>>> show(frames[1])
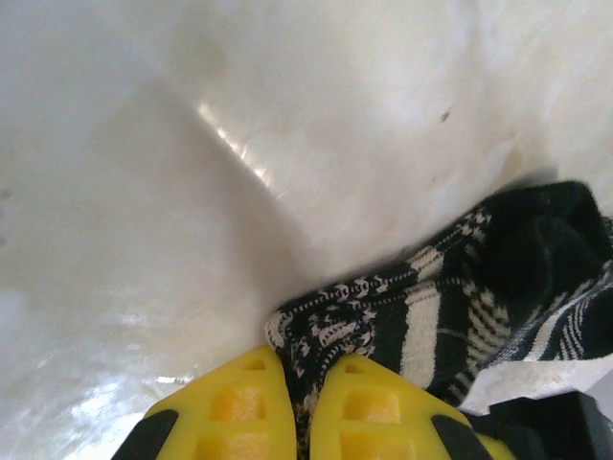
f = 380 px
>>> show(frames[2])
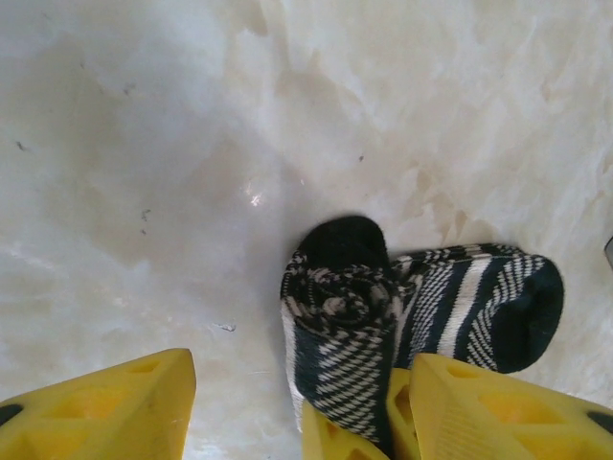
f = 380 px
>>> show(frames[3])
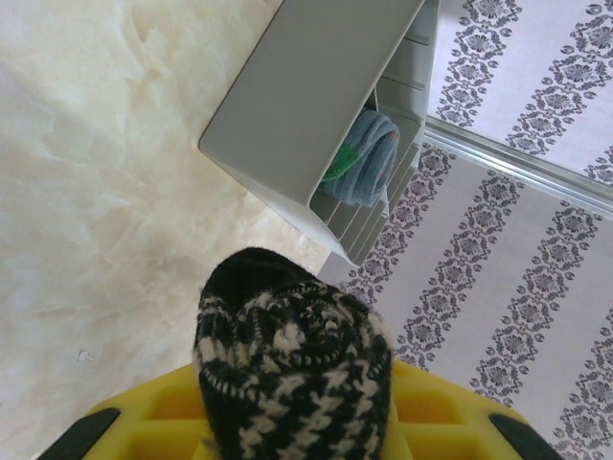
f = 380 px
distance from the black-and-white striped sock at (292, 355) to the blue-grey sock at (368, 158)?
It's about 7.0 inches.
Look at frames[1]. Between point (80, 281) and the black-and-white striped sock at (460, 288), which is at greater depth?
That would be the black-and-white striped sock at (460, 288).
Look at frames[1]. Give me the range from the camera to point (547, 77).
Maybe 3.5 inches.
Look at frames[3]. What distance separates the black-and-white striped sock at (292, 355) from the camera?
About 2.3 inches from the camera.
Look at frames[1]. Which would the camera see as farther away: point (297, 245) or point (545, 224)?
The farther one is point (545, 224).
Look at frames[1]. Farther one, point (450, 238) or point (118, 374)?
Point (450, 238), I'd say.
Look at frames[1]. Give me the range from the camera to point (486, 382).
Estimated at 9.3 inches.
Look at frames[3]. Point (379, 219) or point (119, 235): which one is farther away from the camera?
That would be point (379, 219).
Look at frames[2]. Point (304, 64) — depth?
4.7 inches.
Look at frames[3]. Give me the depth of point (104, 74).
Looks like 6.0 inches.
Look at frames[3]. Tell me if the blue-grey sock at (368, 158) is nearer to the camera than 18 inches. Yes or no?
yes
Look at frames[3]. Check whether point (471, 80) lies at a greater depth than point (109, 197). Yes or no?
yes
